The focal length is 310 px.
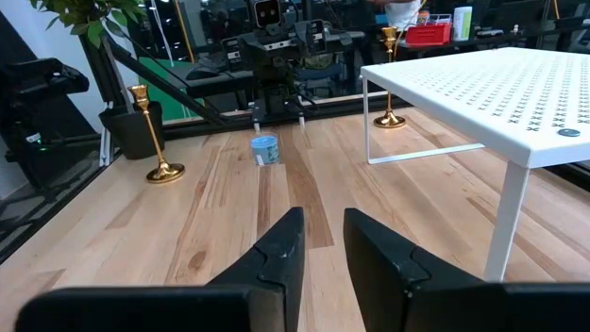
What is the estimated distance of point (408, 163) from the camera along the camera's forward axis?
49.3cm

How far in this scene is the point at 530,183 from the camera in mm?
403

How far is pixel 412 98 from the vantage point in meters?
0.303

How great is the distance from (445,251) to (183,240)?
30.2 centimetres

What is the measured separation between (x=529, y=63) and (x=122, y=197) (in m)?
0.594

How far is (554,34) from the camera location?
9.167ft

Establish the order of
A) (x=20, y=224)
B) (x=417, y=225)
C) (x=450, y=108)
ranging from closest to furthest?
(x=450, y=108) → (x=417, y=225) → (x=20, y=224)

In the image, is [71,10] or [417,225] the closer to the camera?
[417,225]

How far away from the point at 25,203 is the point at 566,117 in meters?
0.715

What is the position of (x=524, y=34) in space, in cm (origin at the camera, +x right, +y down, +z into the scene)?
(204.0, -117.2, 267.3)

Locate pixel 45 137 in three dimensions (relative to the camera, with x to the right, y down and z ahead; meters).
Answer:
(-0.613, -0.071, 0.754)

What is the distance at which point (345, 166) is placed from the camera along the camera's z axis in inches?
20.02

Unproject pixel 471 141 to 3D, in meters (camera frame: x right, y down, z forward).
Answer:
(0.314, -0.043, 0.536)

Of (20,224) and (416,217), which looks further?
(20,224)

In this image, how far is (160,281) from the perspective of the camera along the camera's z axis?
0.322 m

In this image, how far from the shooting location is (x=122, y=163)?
64.2 cm

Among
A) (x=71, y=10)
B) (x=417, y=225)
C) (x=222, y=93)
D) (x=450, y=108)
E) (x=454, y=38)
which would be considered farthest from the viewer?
(x=454, y=38)

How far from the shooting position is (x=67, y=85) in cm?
86.6

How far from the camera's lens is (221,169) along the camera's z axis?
56.0 centimetres

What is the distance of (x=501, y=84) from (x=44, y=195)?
0.692 metres

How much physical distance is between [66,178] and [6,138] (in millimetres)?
254

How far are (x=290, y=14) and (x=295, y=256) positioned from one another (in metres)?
0.565
